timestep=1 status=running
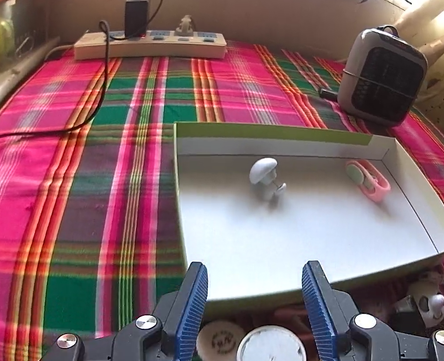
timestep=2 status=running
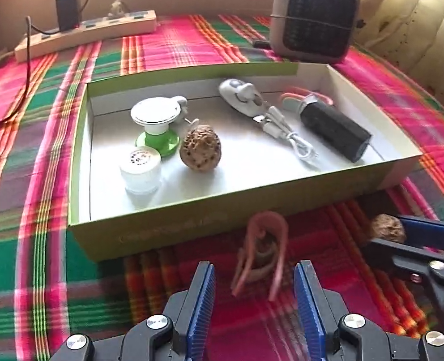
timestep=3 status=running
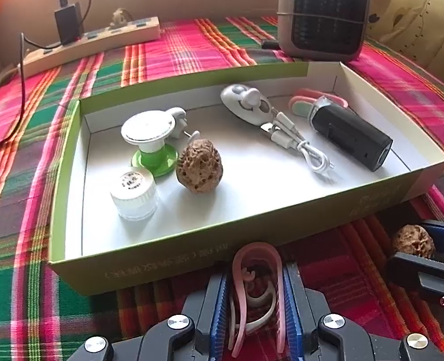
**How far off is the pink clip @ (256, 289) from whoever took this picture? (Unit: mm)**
113mm

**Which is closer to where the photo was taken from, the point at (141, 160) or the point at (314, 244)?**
The point at (314, 244)

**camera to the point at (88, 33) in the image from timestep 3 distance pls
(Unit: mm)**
395mm

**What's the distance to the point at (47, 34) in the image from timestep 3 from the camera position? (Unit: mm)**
451mm

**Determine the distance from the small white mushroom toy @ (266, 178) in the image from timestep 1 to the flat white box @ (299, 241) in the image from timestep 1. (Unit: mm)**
56mm

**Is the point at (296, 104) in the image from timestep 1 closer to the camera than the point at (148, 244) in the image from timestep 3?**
No

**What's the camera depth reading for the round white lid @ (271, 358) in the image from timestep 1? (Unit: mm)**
109mm

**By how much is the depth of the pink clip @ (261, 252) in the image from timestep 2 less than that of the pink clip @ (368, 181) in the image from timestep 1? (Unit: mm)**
97mm

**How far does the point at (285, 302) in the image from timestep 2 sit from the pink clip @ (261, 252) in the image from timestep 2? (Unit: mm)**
30mm

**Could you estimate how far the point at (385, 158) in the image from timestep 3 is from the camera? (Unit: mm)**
179mm

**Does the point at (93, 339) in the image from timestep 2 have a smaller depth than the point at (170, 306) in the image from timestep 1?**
No

